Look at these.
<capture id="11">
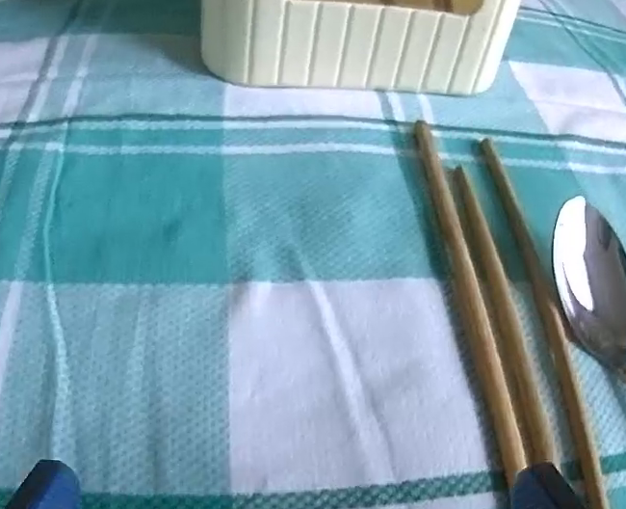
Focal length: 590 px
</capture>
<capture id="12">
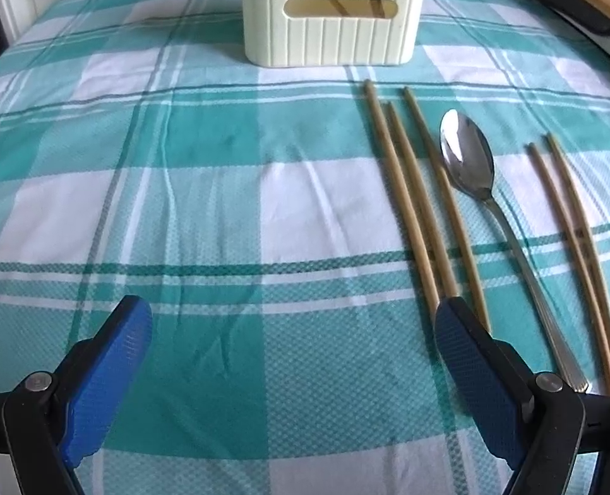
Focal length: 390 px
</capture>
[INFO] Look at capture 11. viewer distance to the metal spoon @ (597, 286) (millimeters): 209
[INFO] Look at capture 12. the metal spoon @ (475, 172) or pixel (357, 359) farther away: metal spoon @ (475, 172)
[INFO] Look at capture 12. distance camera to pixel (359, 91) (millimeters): 300
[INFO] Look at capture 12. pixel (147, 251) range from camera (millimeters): 205
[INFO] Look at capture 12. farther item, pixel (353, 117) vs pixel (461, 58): pixel (461, 58)
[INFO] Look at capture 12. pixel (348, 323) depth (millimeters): 187
